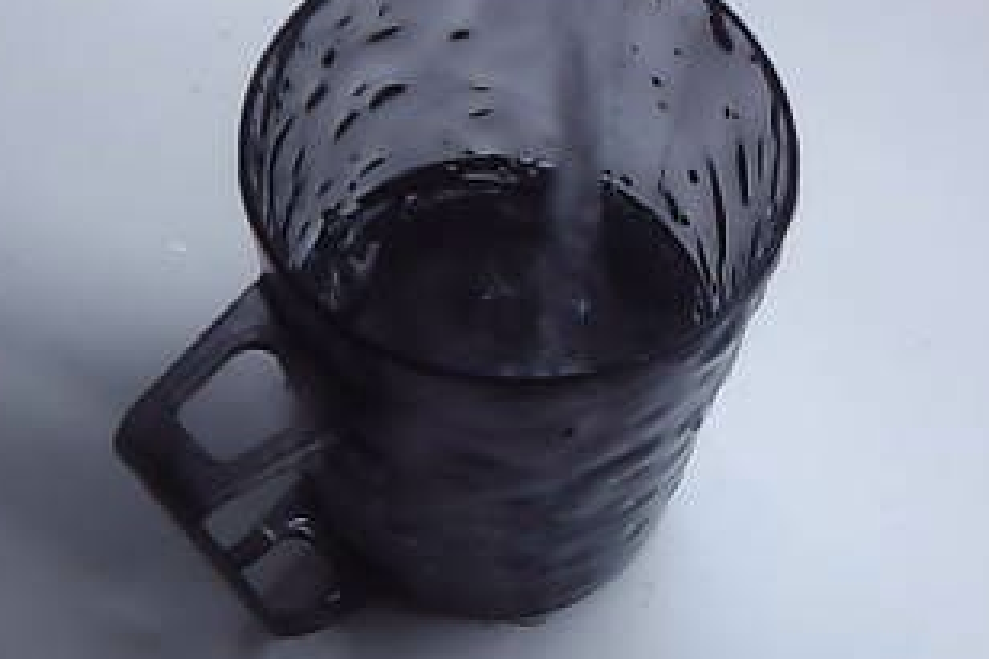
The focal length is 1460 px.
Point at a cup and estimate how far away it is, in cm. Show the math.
Pixel: (412, 319)
Endpoints: (346, 611), (565, 34)
Span in pixels = sqrt((565 - 346)^2 + (611 - 34)^2) = 617 px
Actual span: about 10.8 cm
Depth = focal length * actual span / span in pixels = 1460 * 10.8 / 617 = 25.6 cm
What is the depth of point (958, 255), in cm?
30.6
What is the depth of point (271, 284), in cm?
19.3
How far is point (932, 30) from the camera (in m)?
0.329
